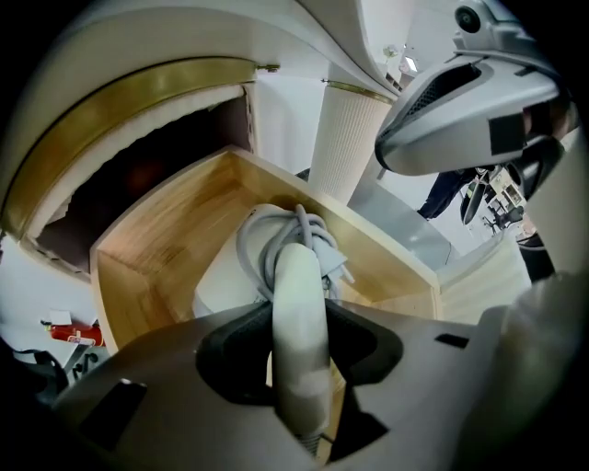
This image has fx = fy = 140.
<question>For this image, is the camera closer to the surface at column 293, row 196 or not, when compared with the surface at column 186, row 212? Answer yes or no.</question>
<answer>Yes.</answer>
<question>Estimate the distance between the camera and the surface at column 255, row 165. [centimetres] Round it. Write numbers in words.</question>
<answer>Fourteen centimetres.</answer>
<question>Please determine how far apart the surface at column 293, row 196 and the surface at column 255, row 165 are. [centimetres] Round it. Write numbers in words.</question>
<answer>Six centimetres.</answer>
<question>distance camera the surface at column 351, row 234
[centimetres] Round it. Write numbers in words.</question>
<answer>Eleven centimetres.</answer>
